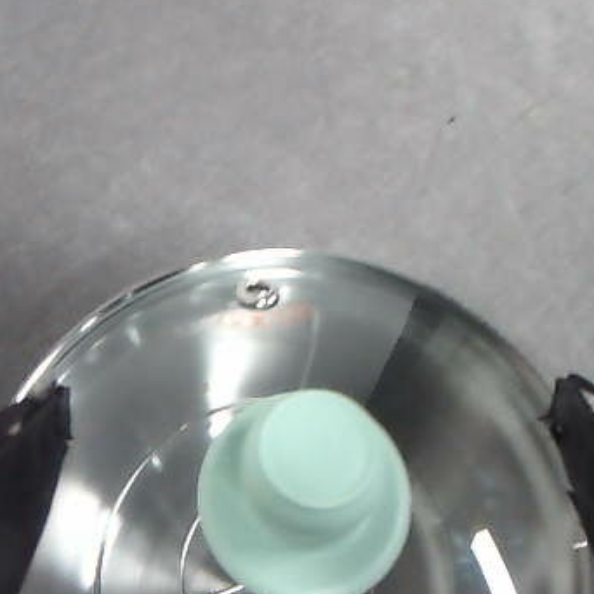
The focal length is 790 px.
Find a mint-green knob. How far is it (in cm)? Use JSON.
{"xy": [304, 497], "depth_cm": 16.4}
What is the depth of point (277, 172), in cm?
45.6
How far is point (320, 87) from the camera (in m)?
0.50
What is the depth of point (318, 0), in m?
0.56
